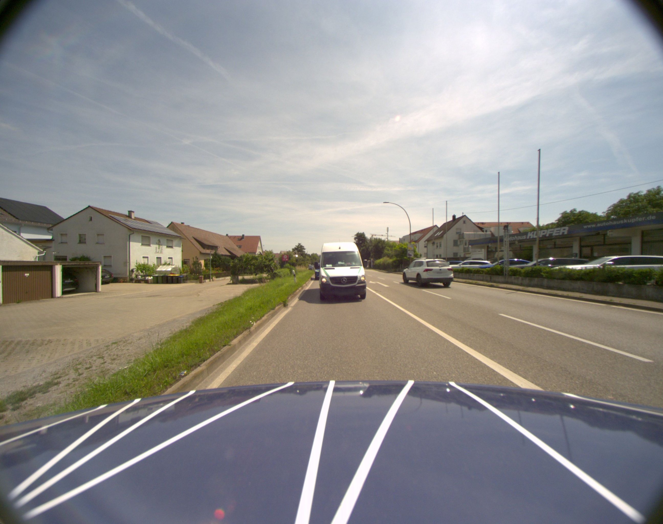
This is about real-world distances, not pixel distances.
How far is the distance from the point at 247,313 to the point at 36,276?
18.0m

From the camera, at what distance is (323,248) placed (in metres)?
10.9

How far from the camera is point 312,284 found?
18.6m

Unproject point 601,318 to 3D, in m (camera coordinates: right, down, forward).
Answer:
(7.21, 1.45, 6.24)

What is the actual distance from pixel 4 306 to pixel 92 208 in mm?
20360

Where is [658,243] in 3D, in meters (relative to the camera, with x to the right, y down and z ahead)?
(22.85, -1.45, 16.36)

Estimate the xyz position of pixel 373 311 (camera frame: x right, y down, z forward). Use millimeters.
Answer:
(1373, 1585, 7948)

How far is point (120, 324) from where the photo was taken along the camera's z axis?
8.80 m

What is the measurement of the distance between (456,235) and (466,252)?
189 inches

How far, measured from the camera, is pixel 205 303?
525 inches

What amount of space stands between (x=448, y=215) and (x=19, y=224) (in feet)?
159

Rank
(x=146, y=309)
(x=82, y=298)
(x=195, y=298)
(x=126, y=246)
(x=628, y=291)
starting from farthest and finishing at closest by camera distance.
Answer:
(x=126, y=246)
(x=82, y=298)
(x=195, y=298)
(x=146, y=309)
(x=628, y=291)

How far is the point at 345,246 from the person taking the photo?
11117 millimetres

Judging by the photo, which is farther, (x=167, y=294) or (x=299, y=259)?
(x=299, y=259)

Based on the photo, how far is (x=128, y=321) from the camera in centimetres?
906

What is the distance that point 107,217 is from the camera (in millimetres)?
28183

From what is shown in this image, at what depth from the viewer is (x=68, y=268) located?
18.8m

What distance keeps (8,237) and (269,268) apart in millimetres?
20712

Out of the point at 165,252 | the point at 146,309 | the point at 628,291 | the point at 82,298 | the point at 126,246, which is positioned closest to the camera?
the point at 628,291

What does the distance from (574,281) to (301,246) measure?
64774mm

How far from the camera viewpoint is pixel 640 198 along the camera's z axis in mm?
33626

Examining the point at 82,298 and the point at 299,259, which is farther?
the point at 299,259

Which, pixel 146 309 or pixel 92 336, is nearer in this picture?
pixel 92 336
